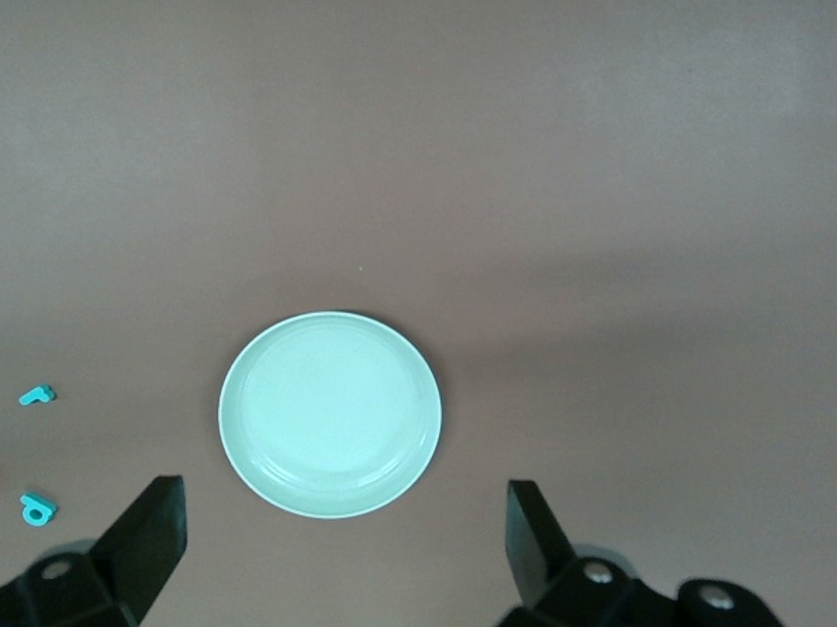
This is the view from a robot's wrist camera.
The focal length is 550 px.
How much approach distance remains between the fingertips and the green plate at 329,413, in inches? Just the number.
13.3
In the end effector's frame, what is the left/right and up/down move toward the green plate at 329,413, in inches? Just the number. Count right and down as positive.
-1.6, 3.6
